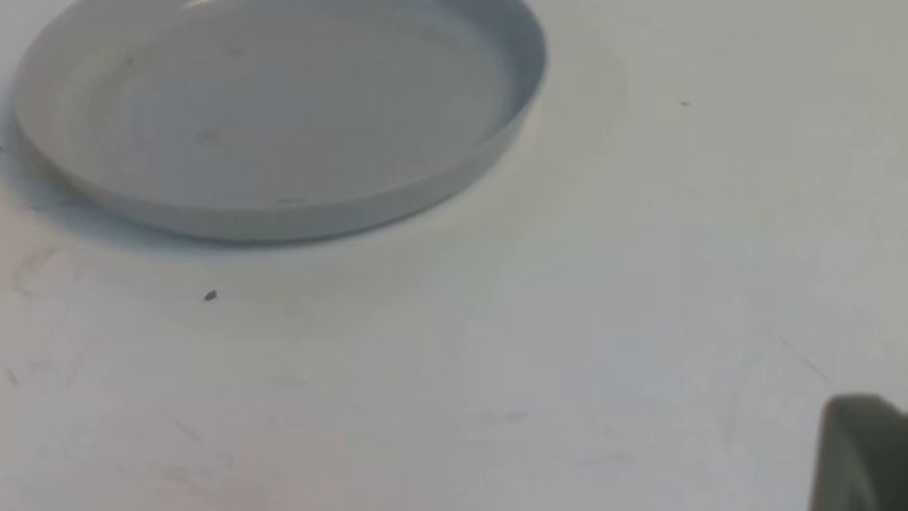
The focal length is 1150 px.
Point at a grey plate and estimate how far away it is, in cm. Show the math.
Position in the image: (279, 93)
Edge pixels: (12, 92), (538, 92)
Size in pixels = 538 − 12 = 526 px
Real size ≈ 18.1 cm
Depth = focal length × real size / size in pixels = 1150 × 18.1 / 526 = 39.6 cm
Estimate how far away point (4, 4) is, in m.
0.471
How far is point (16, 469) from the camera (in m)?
0.289
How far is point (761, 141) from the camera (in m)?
0.401
